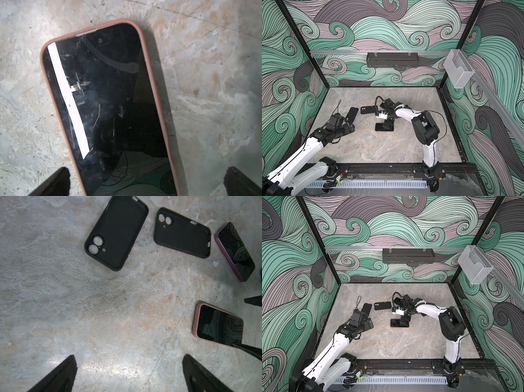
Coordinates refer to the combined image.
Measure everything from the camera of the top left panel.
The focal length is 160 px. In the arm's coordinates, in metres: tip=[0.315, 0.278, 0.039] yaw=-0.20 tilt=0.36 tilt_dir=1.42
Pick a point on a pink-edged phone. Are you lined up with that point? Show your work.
Pink-edged phone: pixel (109, 123)
Where the gripper would land: (144, 154)
Gap right in the image ≈ -0.026 m
Gap up in the image ≈ 0.022 m
Image right, in the arm's axes = (cos(yaw), sin(yaw)) = (cos(-0.20), sin(-0.20)) = (0.980, -0.199)
Image up, in the arm's axes = (-sin(yaw), cos(yaw)) = (0.199, 0.980)
Move = gap right · image right + gap up · image up = -0.026 · (0.980, -0.199) + 0.022 · (0.199, 0.980) = (-0.021, 0.027) m
Goal = tip + move = (0.315, 0.278) + (-0.021, 0.027) = (0.294, 0.305) m
Distance to move = √((-0.021)² + 0.027²) = 0.034 m
Lined up (within 0.02 m)? 0.034 ≥ 0.02, so no
